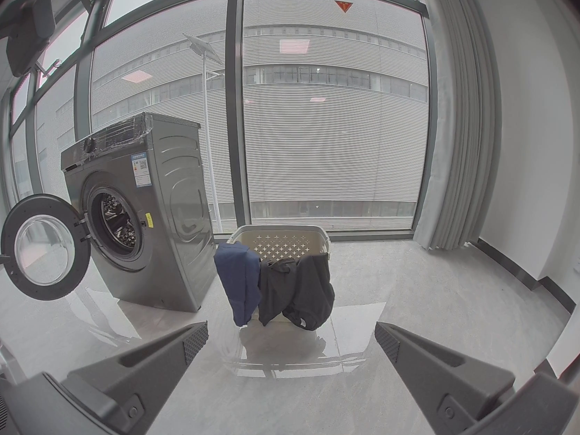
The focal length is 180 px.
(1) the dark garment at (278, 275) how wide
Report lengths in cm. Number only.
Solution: 11.0
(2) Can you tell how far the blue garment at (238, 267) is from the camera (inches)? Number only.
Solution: 22.1
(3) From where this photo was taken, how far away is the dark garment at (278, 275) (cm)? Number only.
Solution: 56.1
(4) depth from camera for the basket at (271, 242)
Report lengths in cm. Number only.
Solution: 83.2
